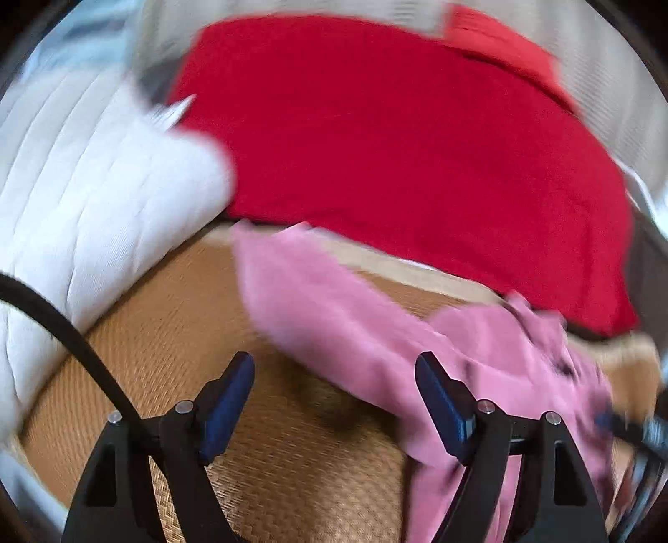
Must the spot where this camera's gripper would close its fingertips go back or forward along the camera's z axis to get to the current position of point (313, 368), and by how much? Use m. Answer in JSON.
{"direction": "forward", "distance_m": 0.066}

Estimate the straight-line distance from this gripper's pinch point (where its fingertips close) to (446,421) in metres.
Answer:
0.07

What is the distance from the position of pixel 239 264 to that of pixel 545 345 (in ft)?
1.35

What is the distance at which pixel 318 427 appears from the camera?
0.529 feet

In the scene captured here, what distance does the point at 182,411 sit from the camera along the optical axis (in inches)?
2.46

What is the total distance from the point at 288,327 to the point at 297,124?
1.053 ft

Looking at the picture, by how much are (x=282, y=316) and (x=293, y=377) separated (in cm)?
5.8

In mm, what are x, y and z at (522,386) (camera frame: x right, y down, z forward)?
(207, 110, 206)

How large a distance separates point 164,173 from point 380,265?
294mm

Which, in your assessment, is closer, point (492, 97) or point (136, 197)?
point (136, 197)

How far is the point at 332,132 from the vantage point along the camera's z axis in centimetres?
34.7

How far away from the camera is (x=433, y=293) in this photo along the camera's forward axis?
0.30m

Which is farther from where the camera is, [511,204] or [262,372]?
[511,204]

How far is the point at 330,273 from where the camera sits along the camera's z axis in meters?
0.28

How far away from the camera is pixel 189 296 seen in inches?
8.91

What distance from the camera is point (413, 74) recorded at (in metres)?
0.33

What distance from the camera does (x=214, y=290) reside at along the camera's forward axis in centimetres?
23.9

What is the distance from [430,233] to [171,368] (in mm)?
368

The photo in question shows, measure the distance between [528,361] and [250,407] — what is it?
298 mm

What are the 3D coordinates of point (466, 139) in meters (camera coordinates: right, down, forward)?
(0.233, -0.255, 0.345)

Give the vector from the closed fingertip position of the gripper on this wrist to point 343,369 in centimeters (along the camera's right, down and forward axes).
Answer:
(0.8, 3.1, 6.1)

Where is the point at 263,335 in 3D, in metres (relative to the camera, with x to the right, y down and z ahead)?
(-0.059, 0.042, 0.211)

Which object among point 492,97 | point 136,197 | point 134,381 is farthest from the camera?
point 492,97

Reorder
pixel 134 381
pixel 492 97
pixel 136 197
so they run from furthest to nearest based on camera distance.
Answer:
pixel 492 97 → pixel 136 197 → pixel 134 381

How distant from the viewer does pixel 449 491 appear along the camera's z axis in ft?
0.41

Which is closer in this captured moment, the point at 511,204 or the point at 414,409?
the point at 414,409

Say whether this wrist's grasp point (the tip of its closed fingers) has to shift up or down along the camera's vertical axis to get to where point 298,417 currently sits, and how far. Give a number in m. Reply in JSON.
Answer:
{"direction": "down", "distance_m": 0.059}
